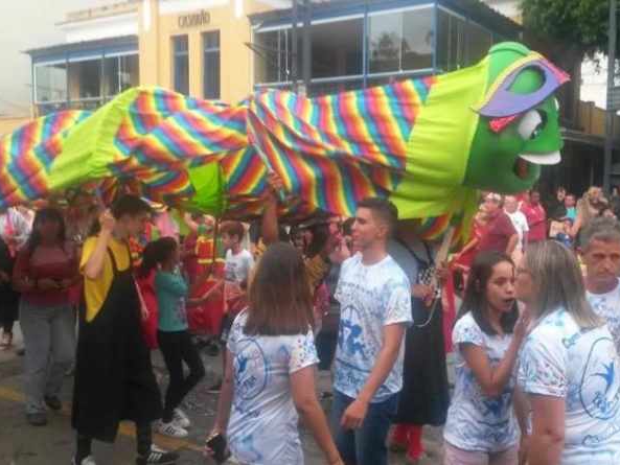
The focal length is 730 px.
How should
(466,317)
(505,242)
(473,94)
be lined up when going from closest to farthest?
(466,317)
(473,94)
(505,242)

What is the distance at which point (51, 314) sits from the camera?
568 centimetres

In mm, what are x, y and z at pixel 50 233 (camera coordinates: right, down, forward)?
(-1995, 8, 5618)

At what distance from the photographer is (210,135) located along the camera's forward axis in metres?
4.49

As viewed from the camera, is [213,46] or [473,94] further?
[213,46]

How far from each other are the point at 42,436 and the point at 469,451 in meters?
3.52

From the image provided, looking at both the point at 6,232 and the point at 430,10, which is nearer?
the point at 6,232

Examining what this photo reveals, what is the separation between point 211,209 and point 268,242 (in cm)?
135

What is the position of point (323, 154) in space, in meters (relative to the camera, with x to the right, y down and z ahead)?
(0.08, -0.44, 4.11)

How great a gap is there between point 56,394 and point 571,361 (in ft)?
15.6

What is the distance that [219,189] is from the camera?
5.72 metres

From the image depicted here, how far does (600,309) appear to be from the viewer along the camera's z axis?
3.24 meters

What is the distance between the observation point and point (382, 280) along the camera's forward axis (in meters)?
3.54

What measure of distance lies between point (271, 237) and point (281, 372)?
6.22ft

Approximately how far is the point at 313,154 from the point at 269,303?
1.30 m

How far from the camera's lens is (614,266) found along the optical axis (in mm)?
3202

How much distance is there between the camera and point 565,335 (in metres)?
2.56

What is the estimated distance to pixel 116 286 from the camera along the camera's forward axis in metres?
4.64

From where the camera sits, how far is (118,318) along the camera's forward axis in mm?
4639

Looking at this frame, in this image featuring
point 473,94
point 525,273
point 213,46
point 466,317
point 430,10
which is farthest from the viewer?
point 213,46

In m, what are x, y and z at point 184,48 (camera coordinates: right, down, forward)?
(-4.59, -6.73, 26.78)

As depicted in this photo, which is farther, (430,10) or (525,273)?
(430,10)

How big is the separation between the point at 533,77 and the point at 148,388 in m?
2.99
